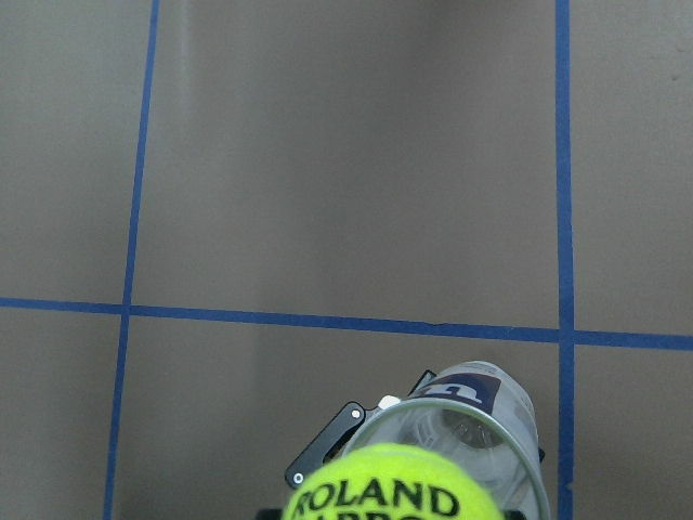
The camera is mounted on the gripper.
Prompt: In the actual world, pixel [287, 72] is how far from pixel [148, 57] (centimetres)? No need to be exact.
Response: About 17 cm.

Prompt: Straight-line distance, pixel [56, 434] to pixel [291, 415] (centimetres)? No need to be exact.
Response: About 27 cm.

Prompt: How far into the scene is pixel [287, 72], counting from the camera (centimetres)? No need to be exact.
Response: About 46 cm.

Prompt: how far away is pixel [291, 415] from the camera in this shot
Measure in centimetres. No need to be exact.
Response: About 42 cm.

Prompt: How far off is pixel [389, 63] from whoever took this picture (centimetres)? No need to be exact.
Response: About 43 cm.

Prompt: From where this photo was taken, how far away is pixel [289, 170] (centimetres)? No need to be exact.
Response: About 45 cm.

